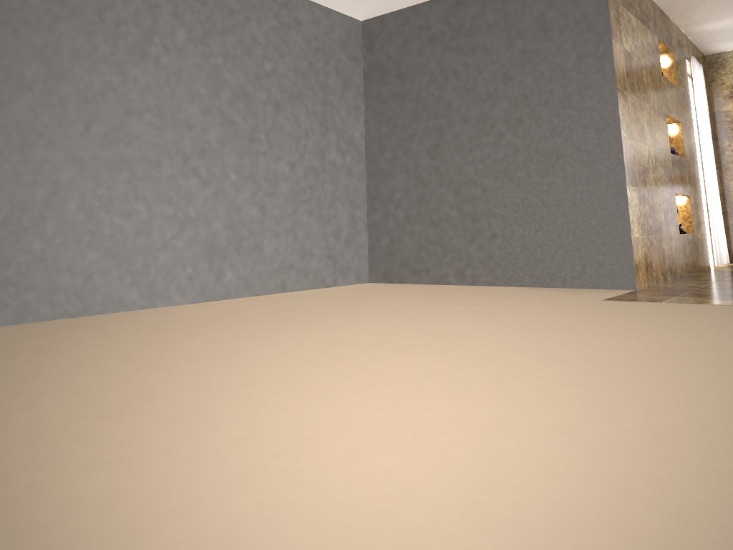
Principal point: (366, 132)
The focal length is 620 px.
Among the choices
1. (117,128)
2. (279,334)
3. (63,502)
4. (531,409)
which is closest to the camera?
(63,502)

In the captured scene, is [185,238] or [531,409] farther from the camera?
[185,238]

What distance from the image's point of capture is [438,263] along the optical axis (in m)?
5.21

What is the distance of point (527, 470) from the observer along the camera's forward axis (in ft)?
3.49

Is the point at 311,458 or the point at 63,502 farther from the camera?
the point at 311,458

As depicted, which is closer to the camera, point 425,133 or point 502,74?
point 502,74

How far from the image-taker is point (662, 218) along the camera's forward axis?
5.00 metres

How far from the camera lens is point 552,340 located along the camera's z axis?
2.35m

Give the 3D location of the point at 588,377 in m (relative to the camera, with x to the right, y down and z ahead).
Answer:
(0.62, 0.69, 1.73)

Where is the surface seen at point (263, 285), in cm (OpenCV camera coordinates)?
(-78, 115, 466)

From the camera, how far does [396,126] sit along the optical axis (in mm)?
5653

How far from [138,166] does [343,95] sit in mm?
2210

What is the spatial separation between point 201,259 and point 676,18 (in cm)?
513

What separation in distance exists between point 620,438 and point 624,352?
94 cm

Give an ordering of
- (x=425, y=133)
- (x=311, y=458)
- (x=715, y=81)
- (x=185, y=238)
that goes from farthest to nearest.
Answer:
(x=715, y=81) → (x=425, y=133) → (x=185, y=238) → (x=311, y=458)

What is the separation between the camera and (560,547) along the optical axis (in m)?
0.80

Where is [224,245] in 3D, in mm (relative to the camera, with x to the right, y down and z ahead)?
(-1017, 811, 4426)

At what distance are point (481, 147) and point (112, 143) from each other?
9.21ft

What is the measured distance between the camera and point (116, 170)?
12.6 ft

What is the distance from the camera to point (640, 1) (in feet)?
17.5

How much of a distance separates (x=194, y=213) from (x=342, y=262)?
160 centimetres

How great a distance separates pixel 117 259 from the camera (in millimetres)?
3783

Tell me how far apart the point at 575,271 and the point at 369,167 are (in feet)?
6.86
